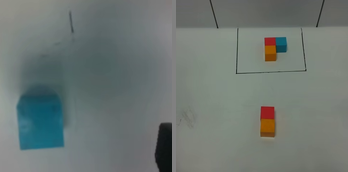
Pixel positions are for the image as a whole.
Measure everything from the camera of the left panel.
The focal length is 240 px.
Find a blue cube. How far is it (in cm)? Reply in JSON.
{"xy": [40, 120], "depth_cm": 21.3}
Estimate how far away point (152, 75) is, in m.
0.26
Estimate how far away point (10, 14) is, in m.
0.24
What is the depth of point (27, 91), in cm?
24.7
